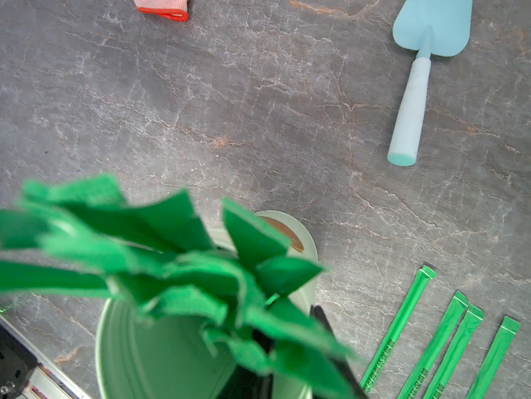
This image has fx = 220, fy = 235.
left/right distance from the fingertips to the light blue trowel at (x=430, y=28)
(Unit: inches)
right: 5.6

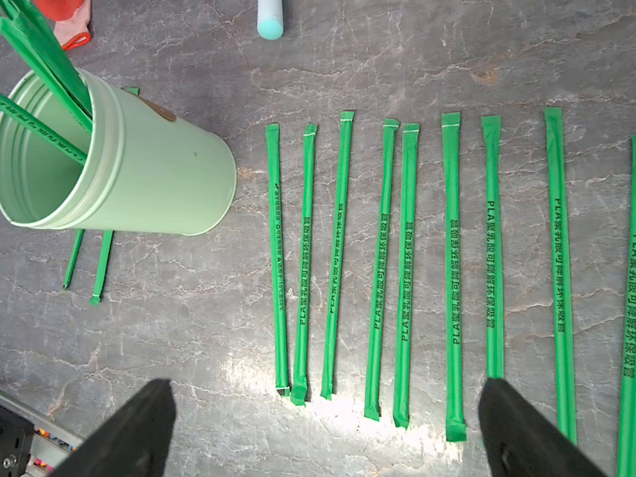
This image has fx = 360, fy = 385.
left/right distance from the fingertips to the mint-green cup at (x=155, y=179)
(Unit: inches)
left: 5.1

